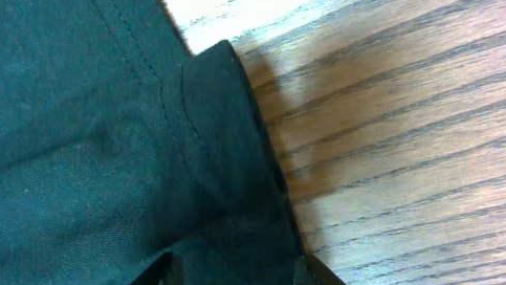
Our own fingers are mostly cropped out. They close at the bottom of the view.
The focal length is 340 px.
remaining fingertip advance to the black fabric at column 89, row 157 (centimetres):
4
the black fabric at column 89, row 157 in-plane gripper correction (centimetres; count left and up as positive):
5, 2
